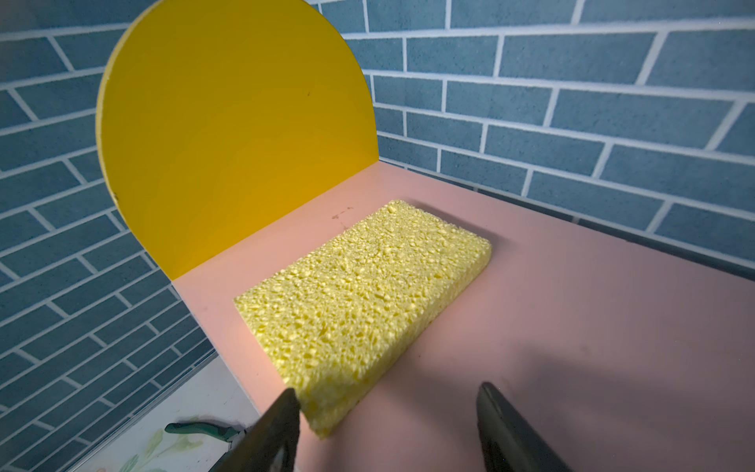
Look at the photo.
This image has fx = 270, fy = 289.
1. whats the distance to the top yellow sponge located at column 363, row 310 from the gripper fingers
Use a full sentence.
The Euclidean distance from the gripper fingertips to the top yellow sponge located at column 363, row 310 is 3.9 centimeters.
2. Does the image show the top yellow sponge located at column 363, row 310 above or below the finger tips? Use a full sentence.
The top yellow sponge located at column 363, row 310 appears above the finger tips in the image.
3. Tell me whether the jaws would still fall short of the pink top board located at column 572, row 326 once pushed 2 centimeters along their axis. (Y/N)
Y
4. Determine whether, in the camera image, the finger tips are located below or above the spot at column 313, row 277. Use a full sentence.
The finger tips appear below the spot at column 313, row 277 in the camera image.
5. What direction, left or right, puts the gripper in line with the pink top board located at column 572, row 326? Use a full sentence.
From the hand's current position, the pink top board located at column 572, row 326 is to the right.
